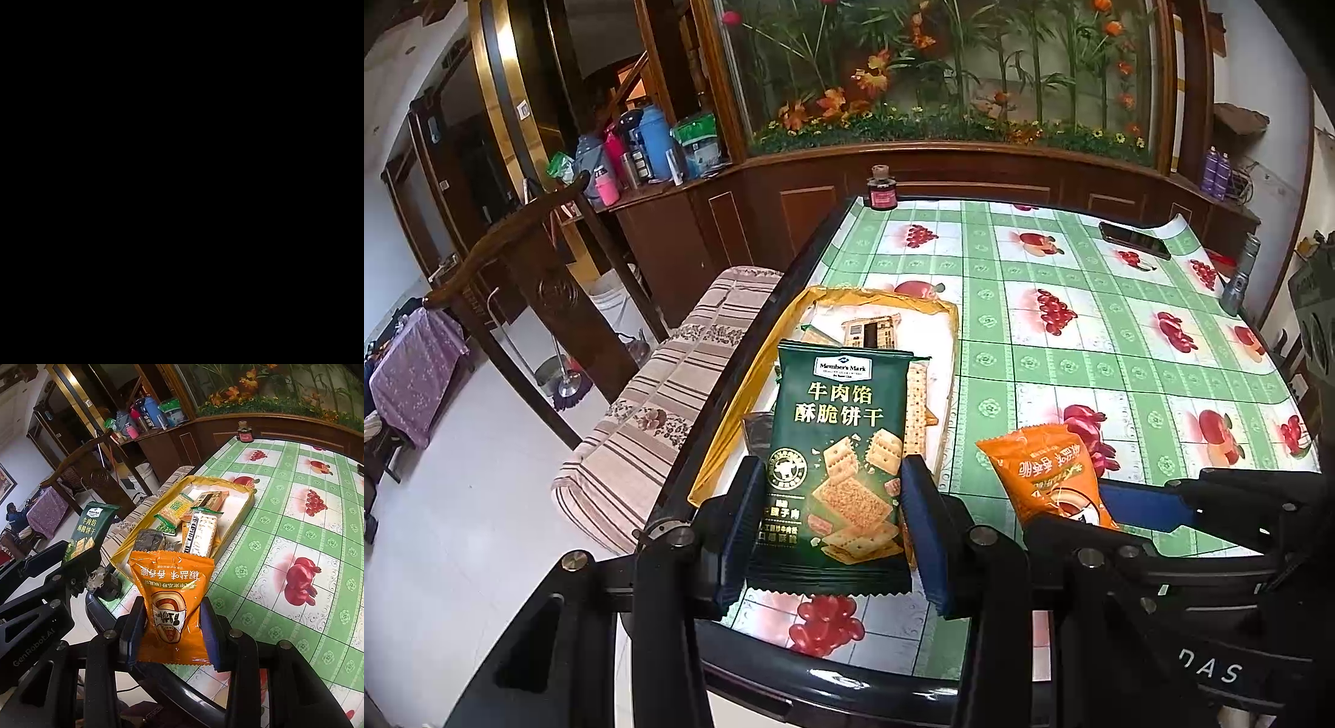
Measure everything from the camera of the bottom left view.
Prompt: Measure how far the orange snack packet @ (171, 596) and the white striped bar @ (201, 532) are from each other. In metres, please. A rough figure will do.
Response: 0.19

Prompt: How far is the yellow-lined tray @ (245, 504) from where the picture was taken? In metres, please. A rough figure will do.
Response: 0.31

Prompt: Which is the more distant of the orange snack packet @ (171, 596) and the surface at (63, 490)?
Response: surface at (63, 490)

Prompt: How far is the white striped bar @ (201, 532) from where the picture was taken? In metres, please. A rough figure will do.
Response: 0.29

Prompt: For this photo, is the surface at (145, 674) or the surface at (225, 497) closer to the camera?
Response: surface at (145, 674)

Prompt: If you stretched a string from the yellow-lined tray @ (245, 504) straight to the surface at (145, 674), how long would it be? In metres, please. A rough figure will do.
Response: 0.35

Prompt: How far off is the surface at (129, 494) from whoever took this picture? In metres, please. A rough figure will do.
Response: 2.26

